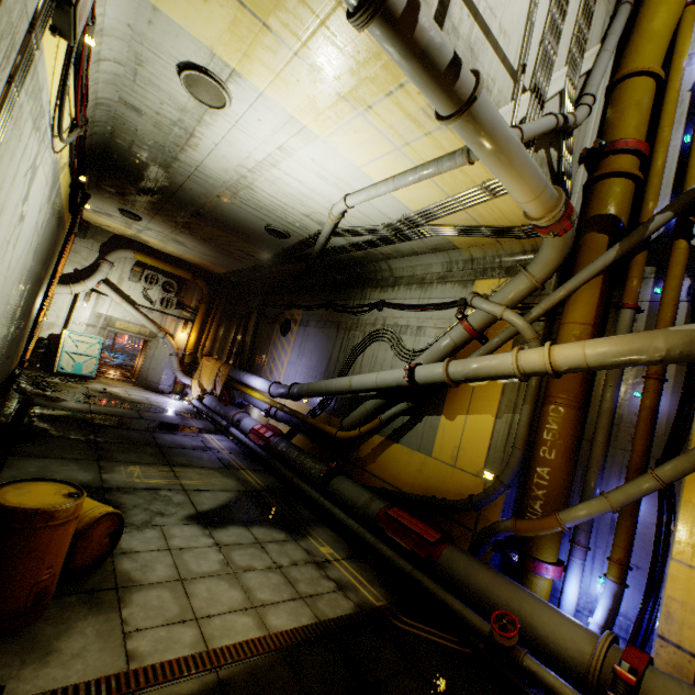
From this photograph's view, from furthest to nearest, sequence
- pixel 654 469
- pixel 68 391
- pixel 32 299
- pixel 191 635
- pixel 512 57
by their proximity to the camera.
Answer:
pixel 68 391 > pixel 32 299 > pixel 512 57 > pixel 654 469 > pixel 191 635

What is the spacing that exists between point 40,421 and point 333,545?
8.42 metres

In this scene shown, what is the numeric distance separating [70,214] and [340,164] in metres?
9.14

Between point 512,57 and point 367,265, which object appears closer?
point 512,57

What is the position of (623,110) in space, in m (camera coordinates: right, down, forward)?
(5.45, -4.68, 6.94)

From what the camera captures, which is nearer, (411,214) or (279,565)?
(279,565)

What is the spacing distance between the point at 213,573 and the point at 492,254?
8440 mm

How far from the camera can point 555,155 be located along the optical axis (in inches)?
262

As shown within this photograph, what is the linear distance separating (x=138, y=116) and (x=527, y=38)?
723 cm

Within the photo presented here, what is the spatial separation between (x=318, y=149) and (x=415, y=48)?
3.24 meters

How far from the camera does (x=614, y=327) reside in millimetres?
6651

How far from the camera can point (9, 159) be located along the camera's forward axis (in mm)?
3457

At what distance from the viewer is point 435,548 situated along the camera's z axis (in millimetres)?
6391

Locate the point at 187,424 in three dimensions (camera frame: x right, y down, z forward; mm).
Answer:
(-6070, 2921, 13337)

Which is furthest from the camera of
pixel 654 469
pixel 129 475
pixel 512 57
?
pixel 129 475

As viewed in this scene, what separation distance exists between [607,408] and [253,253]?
41.7 feet

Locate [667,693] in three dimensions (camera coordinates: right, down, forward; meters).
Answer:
(3.60, 3.89, 3.91)

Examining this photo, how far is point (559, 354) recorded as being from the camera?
18.7ft

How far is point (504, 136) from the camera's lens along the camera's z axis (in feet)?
15.0

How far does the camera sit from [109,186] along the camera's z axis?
37.3ft

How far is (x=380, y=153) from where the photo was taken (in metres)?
6.19

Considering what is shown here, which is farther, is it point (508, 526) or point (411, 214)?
point (411, 214)

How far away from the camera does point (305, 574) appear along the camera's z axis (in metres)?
5.62
